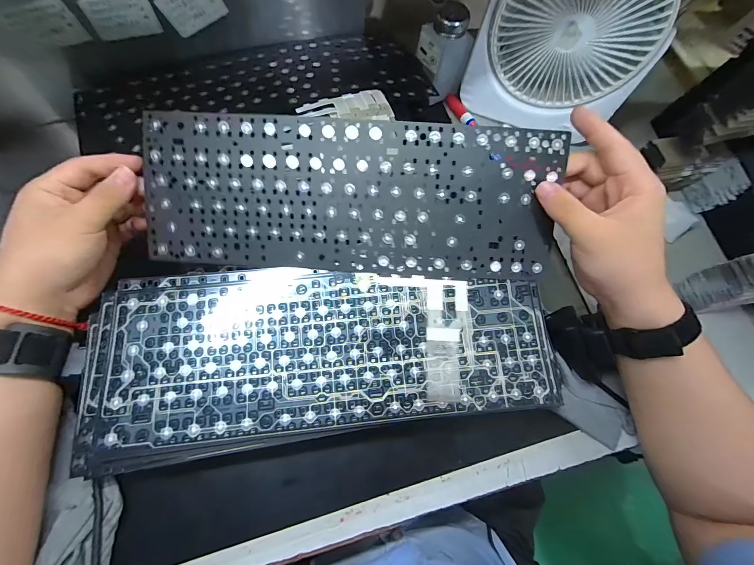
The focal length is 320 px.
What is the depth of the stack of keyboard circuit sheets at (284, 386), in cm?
25.9
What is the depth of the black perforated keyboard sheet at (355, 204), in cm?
26.4
